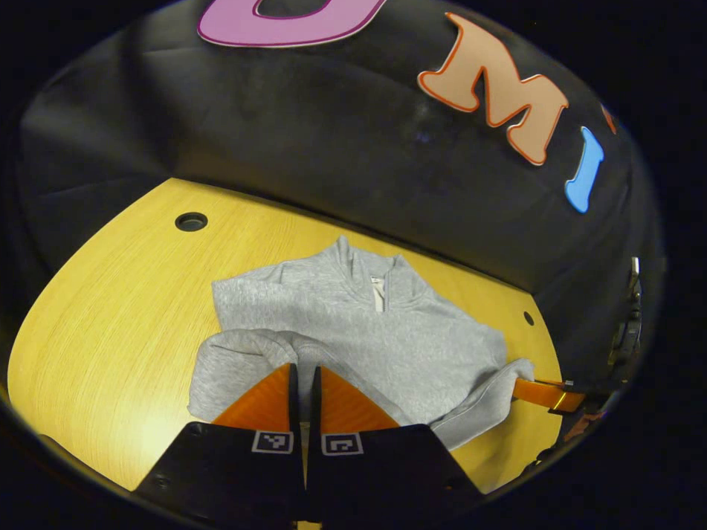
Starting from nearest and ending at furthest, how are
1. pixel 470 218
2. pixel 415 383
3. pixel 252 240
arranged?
pixel 415 383
pixel 252 240
pixel 470 218

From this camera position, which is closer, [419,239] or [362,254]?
[362,254]

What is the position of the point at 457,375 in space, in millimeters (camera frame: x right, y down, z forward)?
(149, 166, 270)

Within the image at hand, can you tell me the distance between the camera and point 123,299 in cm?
16.2

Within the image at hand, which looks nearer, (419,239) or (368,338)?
(368,338)

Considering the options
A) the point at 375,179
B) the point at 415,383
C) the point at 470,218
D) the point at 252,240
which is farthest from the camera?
the point at 470,218

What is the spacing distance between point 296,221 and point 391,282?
194 mm

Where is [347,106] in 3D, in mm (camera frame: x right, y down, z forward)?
(5, -261, 275)

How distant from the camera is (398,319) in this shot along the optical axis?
0.307 meters

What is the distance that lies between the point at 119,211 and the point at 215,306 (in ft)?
1.285

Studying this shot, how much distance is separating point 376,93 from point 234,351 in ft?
1.298

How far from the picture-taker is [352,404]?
0.096 metres

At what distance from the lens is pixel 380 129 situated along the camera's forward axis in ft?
1.003

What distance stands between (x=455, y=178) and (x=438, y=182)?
3.5cm

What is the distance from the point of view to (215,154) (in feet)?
1.013

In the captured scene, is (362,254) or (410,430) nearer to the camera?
(410,430)

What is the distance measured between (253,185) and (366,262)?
0.244 metres

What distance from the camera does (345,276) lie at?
1.065 ft

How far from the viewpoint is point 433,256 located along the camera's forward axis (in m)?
0.499

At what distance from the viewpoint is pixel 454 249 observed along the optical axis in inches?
18.89

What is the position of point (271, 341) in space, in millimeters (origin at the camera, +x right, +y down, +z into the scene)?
(-56, 62, 153)

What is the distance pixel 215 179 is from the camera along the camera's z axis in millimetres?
345

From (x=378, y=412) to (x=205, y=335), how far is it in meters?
0.185
